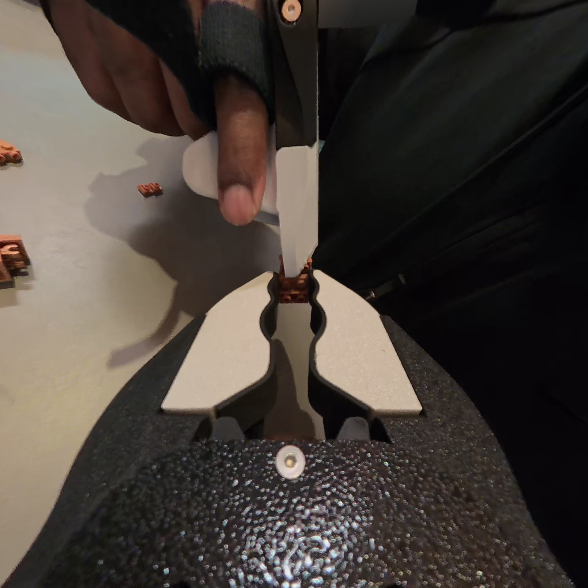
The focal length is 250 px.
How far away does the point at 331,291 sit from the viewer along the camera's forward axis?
4.24 inches

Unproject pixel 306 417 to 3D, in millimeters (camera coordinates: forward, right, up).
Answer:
(175, 9, -87)

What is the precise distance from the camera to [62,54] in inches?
9.16

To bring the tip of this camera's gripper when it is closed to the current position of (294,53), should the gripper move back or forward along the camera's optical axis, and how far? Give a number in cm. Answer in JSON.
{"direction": "back", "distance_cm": 6.2}

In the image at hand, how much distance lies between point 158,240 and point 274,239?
0.358 feet

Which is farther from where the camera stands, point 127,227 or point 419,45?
point 419,45

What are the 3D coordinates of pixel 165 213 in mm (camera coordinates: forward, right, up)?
(201, -105, 66)

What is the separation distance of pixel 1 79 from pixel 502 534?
0.356 m

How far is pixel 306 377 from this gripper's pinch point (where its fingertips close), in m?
0.090

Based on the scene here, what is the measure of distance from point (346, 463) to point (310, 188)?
0.304ft

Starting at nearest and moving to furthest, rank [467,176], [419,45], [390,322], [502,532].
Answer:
[502,532]
[390,322]
[467,176]
[419,45]

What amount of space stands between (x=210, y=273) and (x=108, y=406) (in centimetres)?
14.1

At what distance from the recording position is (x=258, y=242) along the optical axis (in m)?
0.240

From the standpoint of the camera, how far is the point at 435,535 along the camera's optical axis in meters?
0.040

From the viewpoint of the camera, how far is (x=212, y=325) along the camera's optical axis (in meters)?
0.089

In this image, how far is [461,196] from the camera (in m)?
0.173

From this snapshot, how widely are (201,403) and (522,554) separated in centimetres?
6.8

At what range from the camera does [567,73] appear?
0.146 meters

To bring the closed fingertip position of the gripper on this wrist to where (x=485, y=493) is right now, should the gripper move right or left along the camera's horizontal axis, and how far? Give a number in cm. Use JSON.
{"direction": "right", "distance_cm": 3.8}

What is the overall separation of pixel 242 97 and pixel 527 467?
9.44 inches

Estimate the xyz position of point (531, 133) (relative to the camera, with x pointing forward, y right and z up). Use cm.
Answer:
(14.8, 14.2, 9.6)

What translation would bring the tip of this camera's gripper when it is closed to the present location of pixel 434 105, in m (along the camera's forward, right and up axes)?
(0.044, 0.107, 0.132)

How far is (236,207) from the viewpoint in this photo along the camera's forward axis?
100 mm

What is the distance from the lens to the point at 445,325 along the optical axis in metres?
0.176

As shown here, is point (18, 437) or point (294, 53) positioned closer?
point (294, 53)

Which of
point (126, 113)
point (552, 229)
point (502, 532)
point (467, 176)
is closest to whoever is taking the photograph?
point (502, 532)
